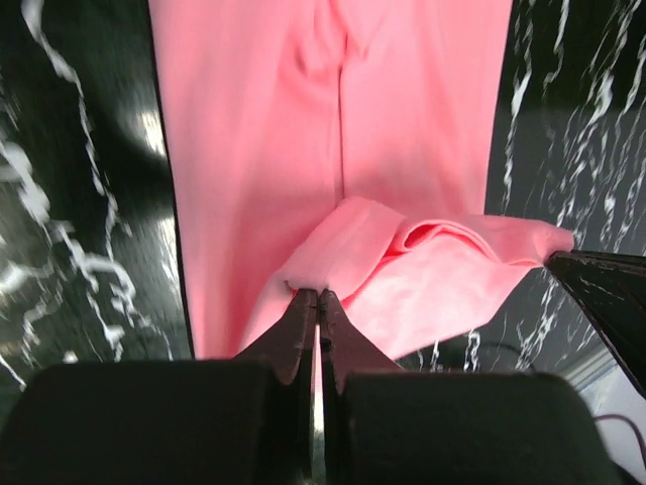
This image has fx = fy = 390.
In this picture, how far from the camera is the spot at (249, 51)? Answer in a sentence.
The depth is 17.0cm.
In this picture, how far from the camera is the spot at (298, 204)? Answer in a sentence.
The depth is 21.1cm.
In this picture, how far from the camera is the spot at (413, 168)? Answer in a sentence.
The depth is 24.5cm.
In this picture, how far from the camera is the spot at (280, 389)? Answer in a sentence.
The depth is 4.3cm.
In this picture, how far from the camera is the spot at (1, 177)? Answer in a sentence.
The depth is 14.4cm.
